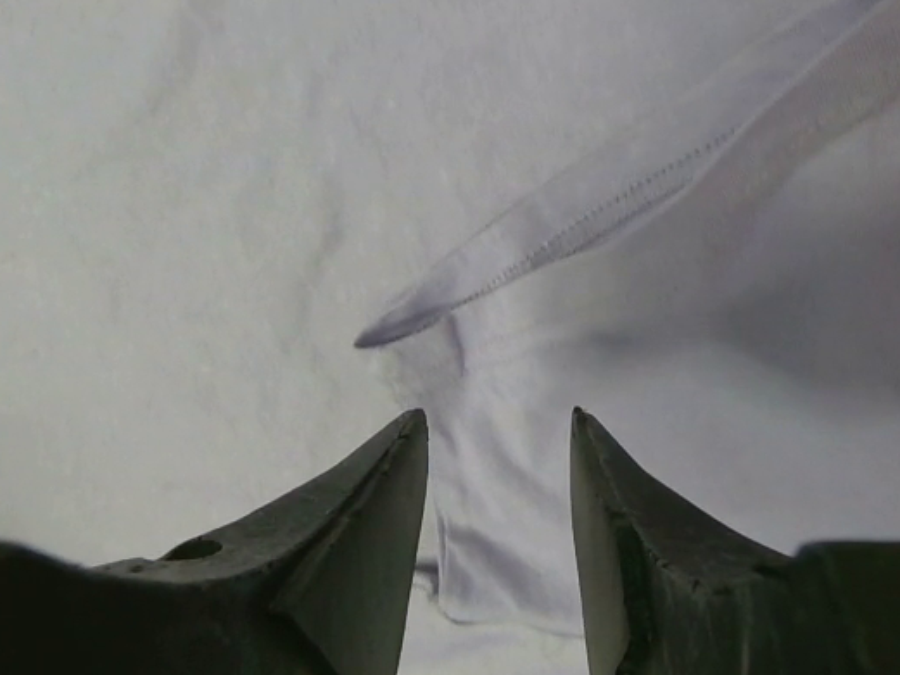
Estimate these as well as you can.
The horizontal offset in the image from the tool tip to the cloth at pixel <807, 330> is 7.8 cm to the right.
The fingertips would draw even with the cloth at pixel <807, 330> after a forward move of 3.3 cm.
